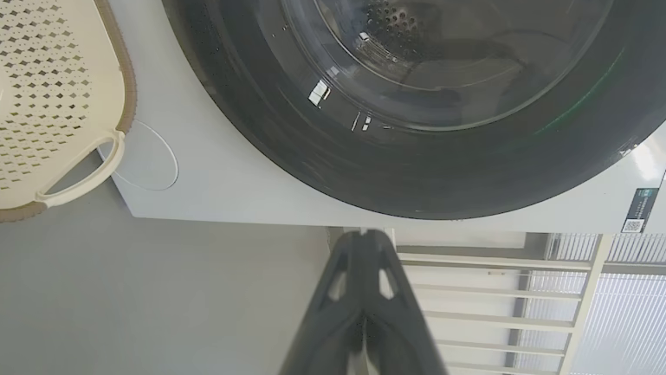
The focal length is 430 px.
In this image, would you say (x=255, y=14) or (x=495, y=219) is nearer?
(x=255, y=14)

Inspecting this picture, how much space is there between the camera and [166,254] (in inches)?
27.71

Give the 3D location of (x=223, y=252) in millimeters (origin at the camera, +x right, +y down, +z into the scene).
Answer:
(-218, 130, 884)

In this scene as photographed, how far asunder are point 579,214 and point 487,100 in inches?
6.94

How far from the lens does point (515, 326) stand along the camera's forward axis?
1521 millimetres

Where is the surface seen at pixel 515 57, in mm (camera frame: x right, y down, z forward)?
(168, -120, 370)

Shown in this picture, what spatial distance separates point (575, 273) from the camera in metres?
1.391

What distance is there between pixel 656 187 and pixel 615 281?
1.247m

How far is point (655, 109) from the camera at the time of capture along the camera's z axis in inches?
12.52

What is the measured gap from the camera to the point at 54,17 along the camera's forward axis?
15.91 inches

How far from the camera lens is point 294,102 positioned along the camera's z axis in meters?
0.400

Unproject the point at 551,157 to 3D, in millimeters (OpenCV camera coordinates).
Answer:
(202, -28, 372)

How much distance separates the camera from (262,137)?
40.9 centimetres

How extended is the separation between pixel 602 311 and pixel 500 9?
1.546m

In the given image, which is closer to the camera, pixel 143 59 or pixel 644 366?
pixel 143 59

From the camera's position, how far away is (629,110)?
32.9 cm

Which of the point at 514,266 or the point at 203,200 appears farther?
the point at 514,266

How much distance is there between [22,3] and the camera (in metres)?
0.398

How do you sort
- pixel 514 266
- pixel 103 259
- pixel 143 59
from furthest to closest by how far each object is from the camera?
pixel 514 266 → pixel 103 259 → pixel 143 59

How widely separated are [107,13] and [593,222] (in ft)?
1.774

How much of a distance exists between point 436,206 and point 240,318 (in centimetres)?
66.6

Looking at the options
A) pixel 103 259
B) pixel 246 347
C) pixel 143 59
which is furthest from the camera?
pixel 246 347

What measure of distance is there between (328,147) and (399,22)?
0.139 metres
